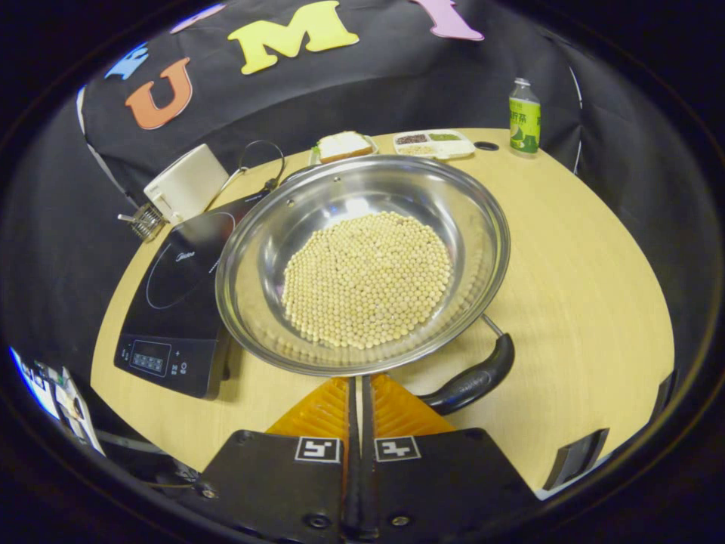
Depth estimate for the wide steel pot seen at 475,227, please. Looking through the camera, the wide steel pot seen at 475,227 is about 19.1 cm away.
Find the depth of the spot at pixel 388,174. By my estimate, the spot at pixel 388,174 is 24.5 cm from the camera.
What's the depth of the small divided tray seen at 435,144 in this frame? The depth of the small divided tray seen at 435,144 is 43.1 cm.
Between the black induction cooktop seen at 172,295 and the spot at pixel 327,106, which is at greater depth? Out of the black induction cooktop seen at 172,295 and the spot at pixel 327,106, the one further from the camera is the spot at pixel 327,106.
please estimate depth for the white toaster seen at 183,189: Measured from the camera, the white toaster seen at 183,189 is 41.4 cm away.
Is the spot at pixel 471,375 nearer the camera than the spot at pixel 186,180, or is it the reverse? Of the two, the spot at pixel 471,375 and the spot at pixel 186,180, the one nearest the camera is the spot at pixel 471,375.
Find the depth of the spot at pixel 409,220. Relative to the camera, the spot at pixel 409,220 sits at a depth of 24.7 cm.
